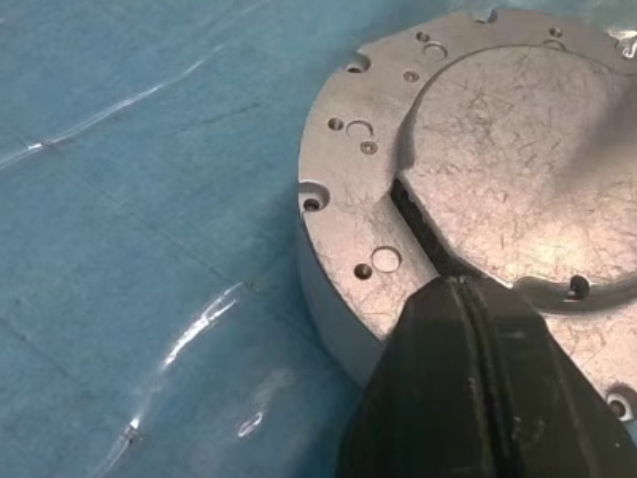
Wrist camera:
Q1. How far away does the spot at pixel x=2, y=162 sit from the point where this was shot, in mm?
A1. ~155 millimetres.

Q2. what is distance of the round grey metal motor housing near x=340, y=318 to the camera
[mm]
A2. ~110 millimetres.

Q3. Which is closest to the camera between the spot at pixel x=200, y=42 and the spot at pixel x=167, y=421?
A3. The spot at pixel x=167, y=421.

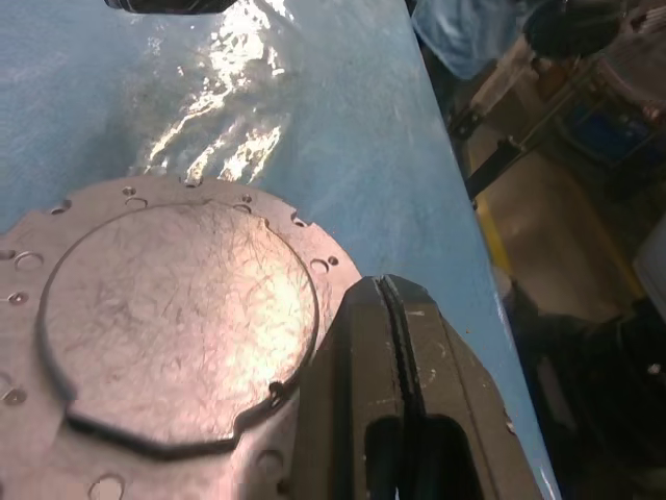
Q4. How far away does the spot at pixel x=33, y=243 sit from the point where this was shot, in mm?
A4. ~88 millimetres.

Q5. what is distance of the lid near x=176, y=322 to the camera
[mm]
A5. ~82 millimetres.

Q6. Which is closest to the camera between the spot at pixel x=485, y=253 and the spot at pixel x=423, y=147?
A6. The spot at pixel x=485, y=253.

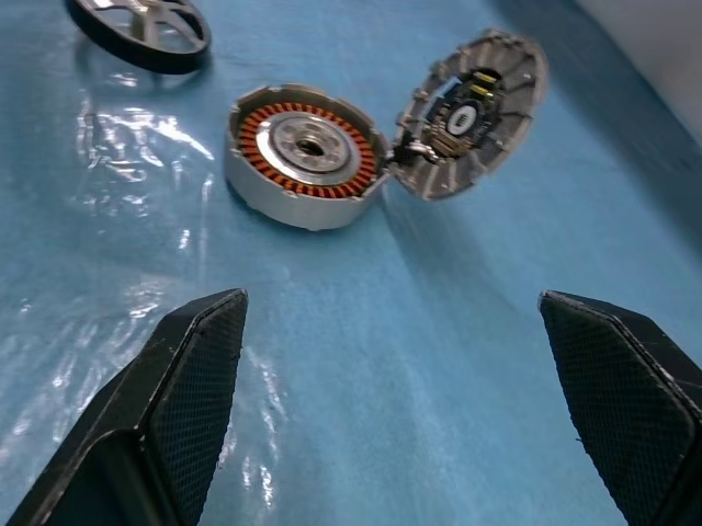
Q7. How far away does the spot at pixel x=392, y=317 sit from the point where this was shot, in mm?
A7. ~228 millimetres.

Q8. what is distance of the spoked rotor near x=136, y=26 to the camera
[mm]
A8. ~261 millimetres.

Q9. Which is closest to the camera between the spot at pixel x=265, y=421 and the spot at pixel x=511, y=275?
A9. The spot at pixel x=265, y=421.

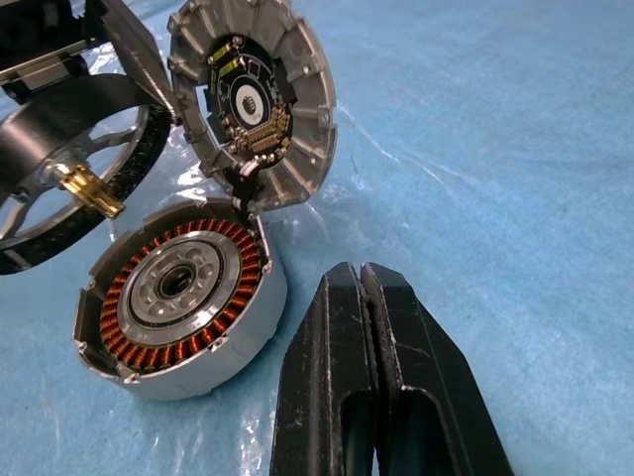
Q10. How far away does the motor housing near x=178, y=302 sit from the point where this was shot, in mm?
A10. ~161 millimetres.

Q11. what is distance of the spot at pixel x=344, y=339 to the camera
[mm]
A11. ~67 millimetres.

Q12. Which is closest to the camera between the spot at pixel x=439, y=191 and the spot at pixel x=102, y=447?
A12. The spot at pixel x=102, y=447.

